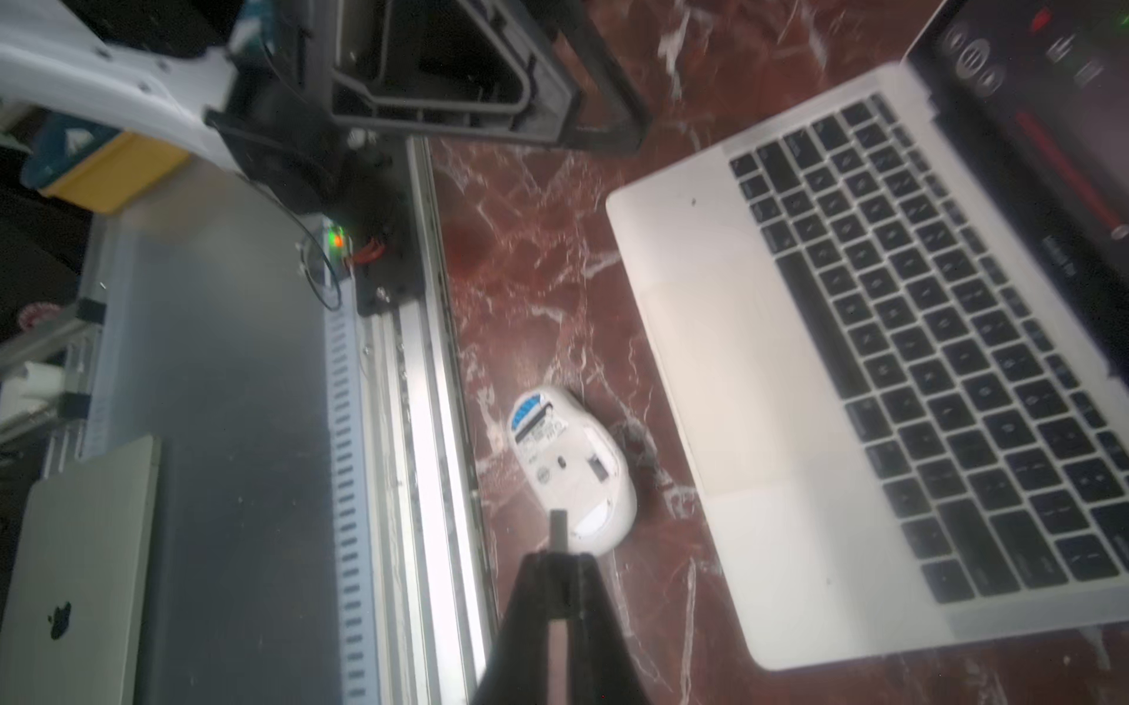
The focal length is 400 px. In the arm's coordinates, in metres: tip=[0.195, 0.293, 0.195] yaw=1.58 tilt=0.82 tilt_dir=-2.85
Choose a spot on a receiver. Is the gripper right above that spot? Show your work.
Receiver: at (558, 526)
Going straight down, the gripper lands at: (631, 522)
Offset right in the image ≈ -0.001 m
Offset up in the image ≈ 0.009 m
Image right, in the arm's axes = (cos(yaw), sin(yaw)) = (cos(1.58), sin(1.58)) = (-0.009, 1.000)
Image up, in the arm's axes = (-sin(yaw), cos(yaw)) = (-1.000, -0.009)
Move = offset right × image right + offset up × image up = -0.001 × (-0.009, 1.000) + 0.009 × (-1.000, -0.009) = (-0.009, -0.001) m
New position = tip + move = (0.195, 0.293) + (-0.009, -0.001) = (0.186, 0.292) m
Length of the move = √((-0.009)² + (-0.001)²) = 0.009 m
Lined up (within 0.02 m)? 0.009 < 0.02, so yes
